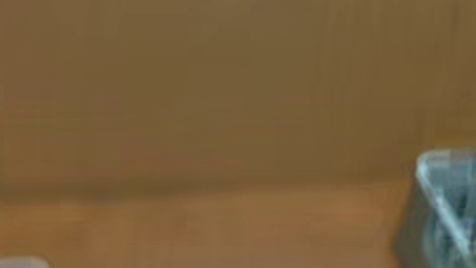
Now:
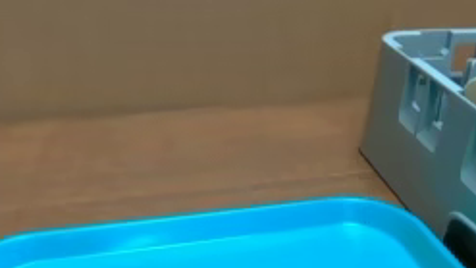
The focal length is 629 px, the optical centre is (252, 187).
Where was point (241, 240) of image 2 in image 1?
out of view
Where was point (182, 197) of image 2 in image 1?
out of view
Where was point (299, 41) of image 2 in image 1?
[349, 135]
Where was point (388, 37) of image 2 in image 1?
[421, 163]
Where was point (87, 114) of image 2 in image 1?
[167, 190]
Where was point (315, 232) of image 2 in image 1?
out of view
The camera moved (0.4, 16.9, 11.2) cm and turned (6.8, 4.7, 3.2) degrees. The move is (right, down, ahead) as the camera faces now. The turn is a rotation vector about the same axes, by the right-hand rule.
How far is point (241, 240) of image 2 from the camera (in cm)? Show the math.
Match in image 1: out of view, so can't triangulate
Depth ≈ 42.9 cm
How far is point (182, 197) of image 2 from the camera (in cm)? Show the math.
Match in image 1: out of view, so can't triangulate
Depth ≈ 48.2 cm
